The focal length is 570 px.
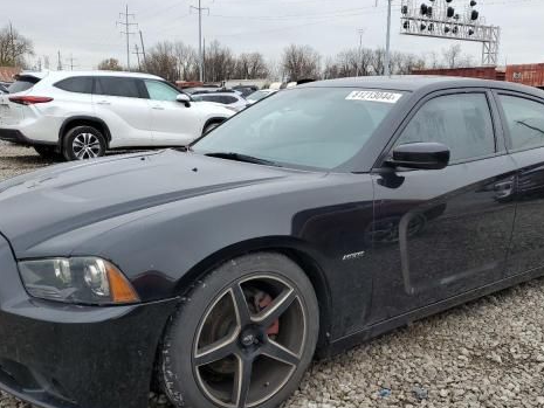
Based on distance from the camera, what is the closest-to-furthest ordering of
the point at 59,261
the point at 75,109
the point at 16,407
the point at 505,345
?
the point at 59,261 → the point at 16,407 → the point at 505,345 → the point at 75,109

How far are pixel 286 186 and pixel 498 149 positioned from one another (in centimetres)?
157

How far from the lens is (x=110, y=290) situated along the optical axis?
6.64ft

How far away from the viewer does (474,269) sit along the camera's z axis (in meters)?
3.20

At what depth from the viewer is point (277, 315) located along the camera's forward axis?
7.81 feet

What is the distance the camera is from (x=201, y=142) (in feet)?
12.0

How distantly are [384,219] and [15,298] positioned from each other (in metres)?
1.60

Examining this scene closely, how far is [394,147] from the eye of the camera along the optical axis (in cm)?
281

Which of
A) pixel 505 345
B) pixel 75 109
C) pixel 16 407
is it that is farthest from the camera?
pixel 75 109

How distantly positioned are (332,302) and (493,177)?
1.32 metres

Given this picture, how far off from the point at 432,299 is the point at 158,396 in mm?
1490

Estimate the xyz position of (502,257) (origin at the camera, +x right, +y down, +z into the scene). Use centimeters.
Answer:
(138, 32, 336)

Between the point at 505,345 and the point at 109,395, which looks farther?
the point at 505,345

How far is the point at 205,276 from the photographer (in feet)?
7.19

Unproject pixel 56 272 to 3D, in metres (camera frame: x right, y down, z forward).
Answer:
(-0.76, 0.25, 2.06)

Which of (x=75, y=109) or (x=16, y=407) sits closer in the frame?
(x=16, y=407)

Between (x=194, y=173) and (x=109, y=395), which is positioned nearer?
(x=109, y=395)

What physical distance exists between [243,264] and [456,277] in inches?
55.8

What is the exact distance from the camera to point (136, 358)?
206 cm

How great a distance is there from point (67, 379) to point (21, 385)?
0.85 ft

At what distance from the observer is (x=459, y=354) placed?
3.06 m

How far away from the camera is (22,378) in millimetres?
2155

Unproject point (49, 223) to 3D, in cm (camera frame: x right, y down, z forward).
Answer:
(-85, 8, 224)
